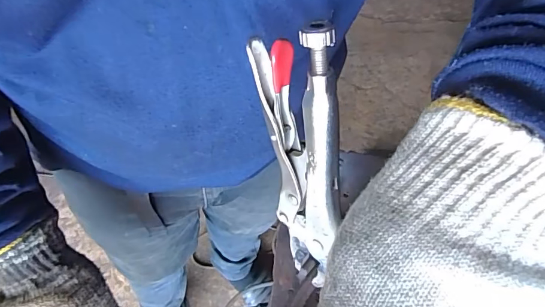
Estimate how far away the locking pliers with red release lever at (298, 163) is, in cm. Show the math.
Endpoints: (306, 26), (316, 288)
Real size: about 15.0 cm
Size in pixels = sqrt((316 - 306)^2 + (288 - 26)^2) = 262 px
Focal length: about 400 px
Distance from the camera = focal length * real size / size in pixels = 400 * 15.0 / 262 = 22.9 cm
